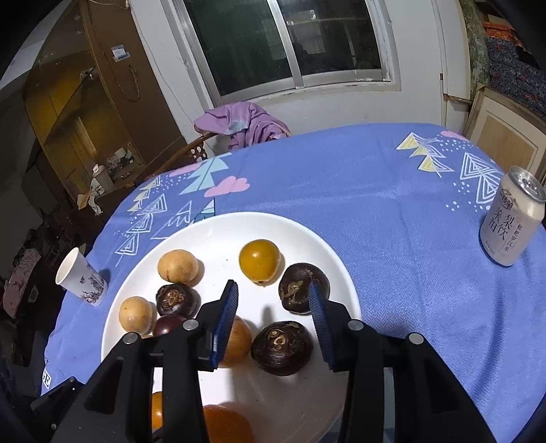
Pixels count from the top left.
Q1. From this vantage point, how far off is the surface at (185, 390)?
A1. 45mm.

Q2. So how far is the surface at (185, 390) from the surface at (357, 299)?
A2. 114mm.

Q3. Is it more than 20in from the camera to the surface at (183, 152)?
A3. Yes.

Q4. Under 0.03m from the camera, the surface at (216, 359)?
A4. No.

